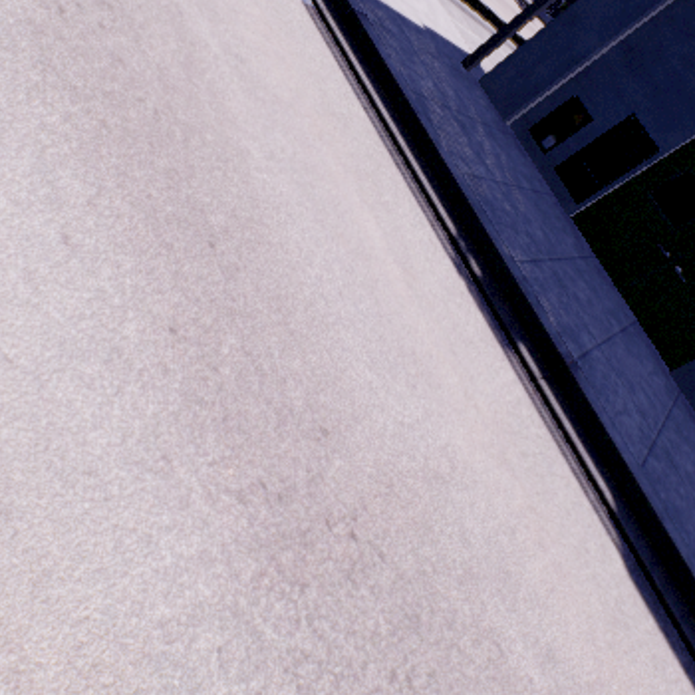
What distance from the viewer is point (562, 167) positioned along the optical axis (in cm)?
1045

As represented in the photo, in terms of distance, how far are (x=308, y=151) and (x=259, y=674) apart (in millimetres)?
3853

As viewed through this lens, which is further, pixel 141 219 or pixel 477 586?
pixel 477 586

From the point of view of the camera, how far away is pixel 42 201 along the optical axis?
3.05 meters

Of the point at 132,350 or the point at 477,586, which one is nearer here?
the point at 132,350

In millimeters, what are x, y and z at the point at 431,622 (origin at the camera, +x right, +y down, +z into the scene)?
(471, 1454, 3736)

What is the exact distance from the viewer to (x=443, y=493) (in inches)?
173

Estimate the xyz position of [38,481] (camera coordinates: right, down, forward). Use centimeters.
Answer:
(-113, 46, 251)

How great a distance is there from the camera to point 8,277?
9.05ft

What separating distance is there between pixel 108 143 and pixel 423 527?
2.93m

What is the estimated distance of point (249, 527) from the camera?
10.2ft

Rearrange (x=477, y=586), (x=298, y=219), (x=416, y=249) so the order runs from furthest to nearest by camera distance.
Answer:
(x=416, y=249)
(x=298, y=219)
(x=477, y=586)

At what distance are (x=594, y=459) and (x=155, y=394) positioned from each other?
486 cm

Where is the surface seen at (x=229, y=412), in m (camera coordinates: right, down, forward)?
(-0.59, 0.30, 3.33)

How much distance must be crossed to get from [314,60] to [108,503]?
206 inches

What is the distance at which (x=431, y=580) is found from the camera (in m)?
3.90

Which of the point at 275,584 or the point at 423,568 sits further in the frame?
the point at 423,568

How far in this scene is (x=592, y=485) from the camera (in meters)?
6.29

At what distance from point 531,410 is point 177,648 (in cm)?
423

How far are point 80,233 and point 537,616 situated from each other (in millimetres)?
3736

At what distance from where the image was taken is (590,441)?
21.7 feet

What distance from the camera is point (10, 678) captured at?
221cm

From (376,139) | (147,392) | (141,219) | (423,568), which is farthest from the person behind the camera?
(376,139)
